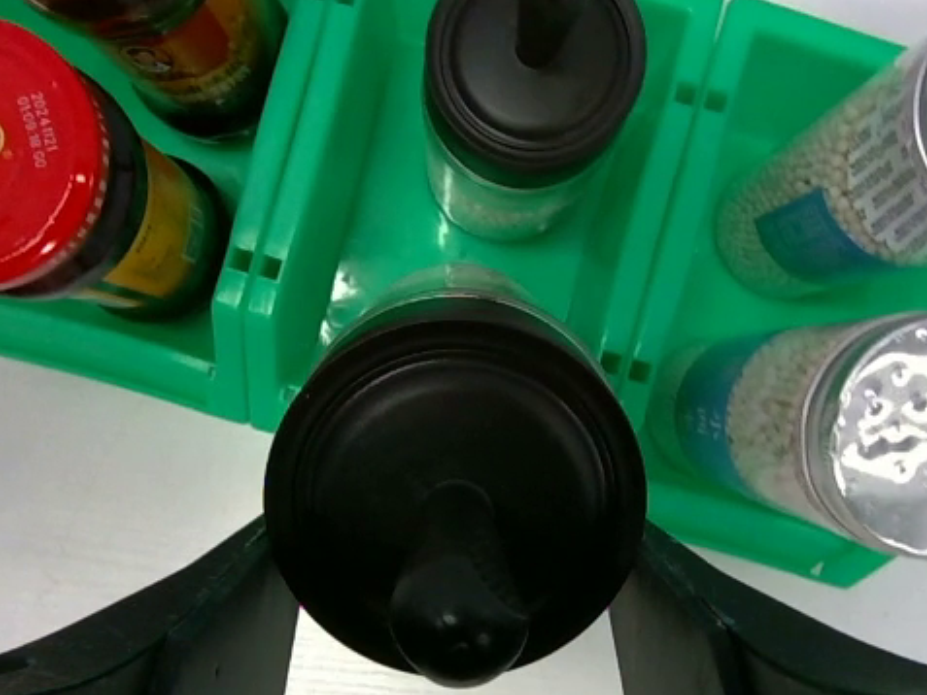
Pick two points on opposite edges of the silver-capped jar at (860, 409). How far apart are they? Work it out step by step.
True size ~ 5.2 cm
Opposite edges: (860, 323), (860, 542)
Apparent size = 542 - 323 = 219 px
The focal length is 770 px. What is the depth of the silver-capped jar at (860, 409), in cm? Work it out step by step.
Distance from the camera = focal length * true size / apparent size = 770 * 5.2 / 219 = 18.3 cm
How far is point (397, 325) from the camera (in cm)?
11.3
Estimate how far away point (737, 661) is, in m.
0.078
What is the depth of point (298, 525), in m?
0.118
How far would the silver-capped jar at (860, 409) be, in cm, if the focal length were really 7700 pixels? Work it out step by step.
Distance from the camera = focal length * true size / apparent size = 7700 * 5.2 / 219 = 182.8 cm
